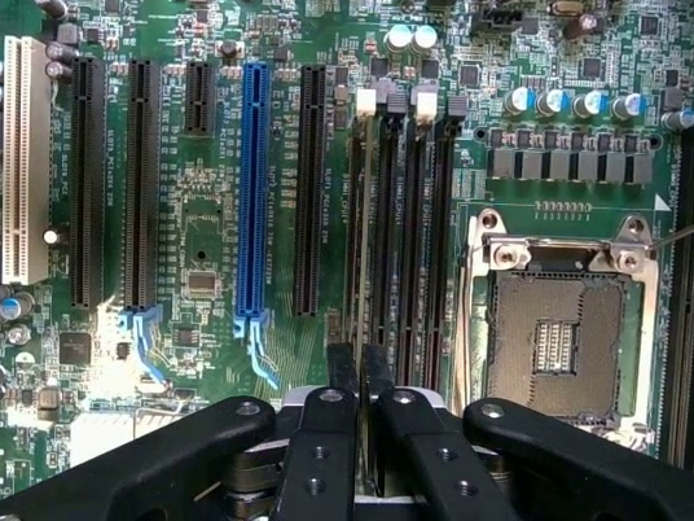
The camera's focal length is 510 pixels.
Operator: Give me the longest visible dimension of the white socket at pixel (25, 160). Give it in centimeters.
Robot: 8.4 cm
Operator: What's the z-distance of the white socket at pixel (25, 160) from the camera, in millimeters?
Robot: 173 mm
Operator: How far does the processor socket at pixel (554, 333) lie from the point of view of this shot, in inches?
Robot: 7.5 in
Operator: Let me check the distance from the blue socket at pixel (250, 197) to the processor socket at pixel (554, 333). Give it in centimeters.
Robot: 12.5 cm
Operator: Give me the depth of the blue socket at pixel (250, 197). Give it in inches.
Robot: 7.2 in
